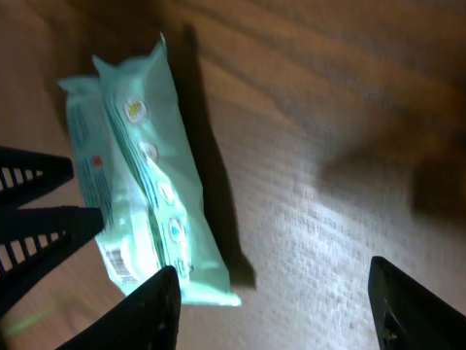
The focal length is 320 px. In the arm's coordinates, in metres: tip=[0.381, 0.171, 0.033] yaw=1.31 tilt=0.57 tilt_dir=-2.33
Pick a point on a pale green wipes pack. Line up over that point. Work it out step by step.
Pale green wipes pack: at (138, 176)
Going straight down, the gripper lands at: (317, 241)
Error right in the picture ≈ -0.079 m
Error up in the picture ≈ 0.023 m
Picture right, in the arm's axes = (cos(yaw), sin(yaw)) = (cos(1.31), sin(1.31)) = (0.258, 0.966)
Picture up, in the arm's axes = (-sin(yaw), cos(yaw)) = (-0.966, 0.258)
Move = error right × picture right + error up × picture up = -0.079 × (0.258, 0.966) + 0.023 × (-0.966, 0.258) = (-0.043, -0.070) m
Target = tip + move = (0.381, 0.171) + (-0.043, -0.070) = (0.338, 0.101) m
Distance to move = √((-0.043)² + (-0.070)²) = 0.082 m
Lined up to begin with (within 0.02 m)? 0.082 ≥ 0.02, so no
